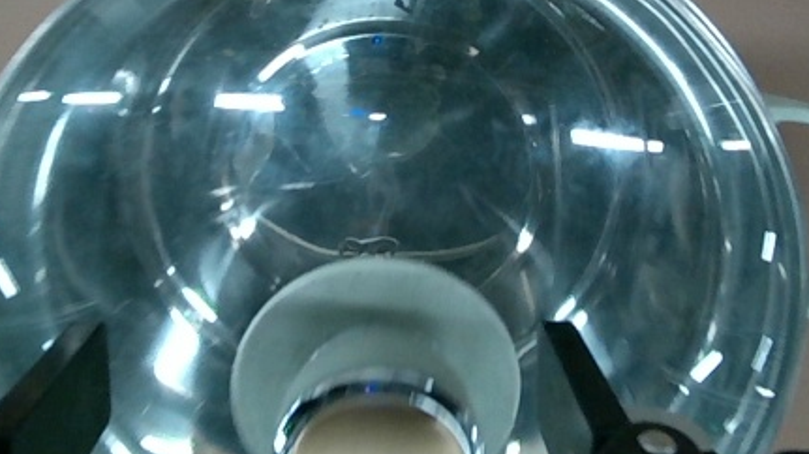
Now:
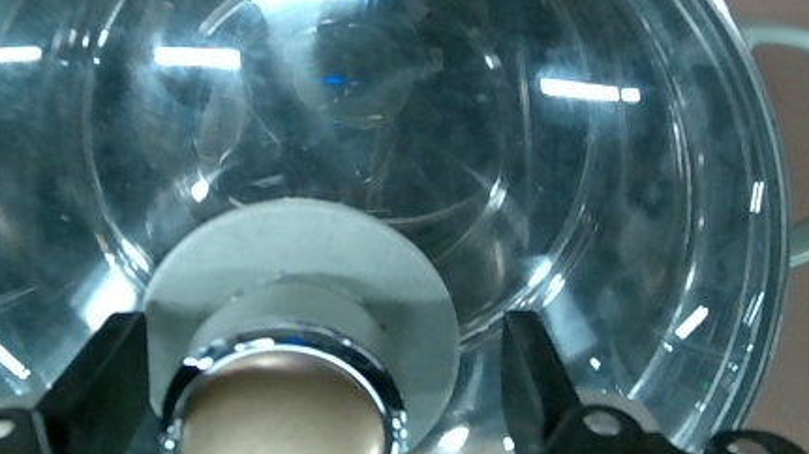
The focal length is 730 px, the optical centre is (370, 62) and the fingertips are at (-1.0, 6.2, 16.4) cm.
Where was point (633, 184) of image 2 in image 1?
[653, 233]
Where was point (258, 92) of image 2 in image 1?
[305, 136]
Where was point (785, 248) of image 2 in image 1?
[804, 305]
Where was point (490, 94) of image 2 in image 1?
[520, 143]
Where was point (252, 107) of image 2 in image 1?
[299, 149]
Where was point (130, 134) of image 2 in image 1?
[189, 166]
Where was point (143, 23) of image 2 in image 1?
[206, 70]
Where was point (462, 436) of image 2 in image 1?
[515, 451]
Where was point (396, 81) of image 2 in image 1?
[434, 128]
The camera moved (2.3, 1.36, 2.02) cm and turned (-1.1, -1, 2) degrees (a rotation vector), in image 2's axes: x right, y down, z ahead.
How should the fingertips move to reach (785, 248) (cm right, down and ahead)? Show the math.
Same point in image 1: (804, 305)
Lens distortion: small
Corrected for the turn = (804, 305) rotated by (1.1, 1, -2) degrees = (827, 276)
Disparity in x = 827 - 785 = 42 px
Pixels from centre = 827 - 370 = 457 px
Depth = (focal length · move right - pixels from centre · move ahead) / disparity = (730 · 2.3 - 457 · 2.02) / 42 = (1679 - 923.14) / 42 = 755.86 / 42 = 18.0 cm
Right of the camera ≈ 10.4 cm
Down from the camera ≈ 4.6 cm
From the fingertips = (right, down, depth) - fingertips = (10.4, 4.6, 18.0) - (-1.0, 6.2, 16.4) = (11.4, -1.6, 1.6) cm
Between the fingers? no
